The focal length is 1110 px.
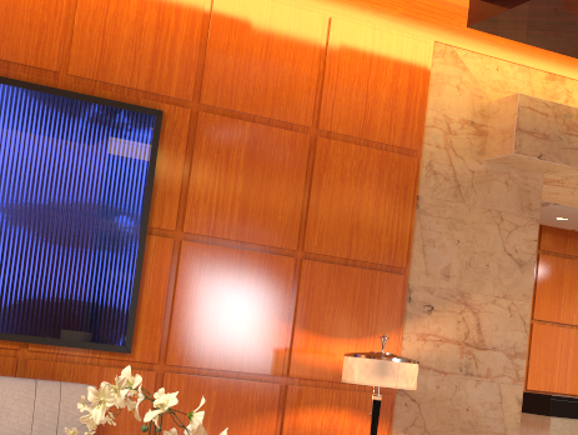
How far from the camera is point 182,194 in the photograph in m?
6.82

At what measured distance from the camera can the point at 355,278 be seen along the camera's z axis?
23.6 ft

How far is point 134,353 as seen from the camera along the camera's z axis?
6.61 meters

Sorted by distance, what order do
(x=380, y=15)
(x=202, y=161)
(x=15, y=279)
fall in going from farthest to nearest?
1. (x=380, y=15)
2. (x=202, y=161)
3. (x=15, y=279)

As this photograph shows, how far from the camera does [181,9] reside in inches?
271

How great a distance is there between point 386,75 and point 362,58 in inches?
8.0

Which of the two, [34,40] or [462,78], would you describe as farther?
[462,78]

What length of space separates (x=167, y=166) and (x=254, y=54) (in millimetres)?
923

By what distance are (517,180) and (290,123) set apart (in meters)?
1.79

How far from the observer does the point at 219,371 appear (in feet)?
22.4

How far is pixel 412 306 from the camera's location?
7406mm

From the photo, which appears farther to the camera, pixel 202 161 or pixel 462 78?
pixel 462 78

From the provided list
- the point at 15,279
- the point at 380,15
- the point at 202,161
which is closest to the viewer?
the point at 15,279

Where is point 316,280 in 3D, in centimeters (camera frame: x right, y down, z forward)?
(18, 40, 710)

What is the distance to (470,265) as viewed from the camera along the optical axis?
7.61 m

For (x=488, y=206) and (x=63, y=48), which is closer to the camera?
(x=63, y=48)

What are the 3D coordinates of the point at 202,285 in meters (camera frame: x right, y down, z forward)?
(-0.52, 0.42, 6.80)

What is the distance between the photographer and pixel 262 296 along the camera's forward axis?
695 cm

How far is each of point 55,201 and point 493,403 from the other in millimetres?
3282

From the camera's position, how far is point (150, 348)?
21.8ft

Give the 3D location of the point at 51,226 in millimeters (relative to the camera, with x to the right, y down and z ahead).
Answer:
(-1335, 56, 6433)

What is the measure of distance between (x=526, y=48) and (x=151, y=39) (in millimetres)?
2763

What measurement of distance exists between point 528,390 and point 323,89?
20.7ft
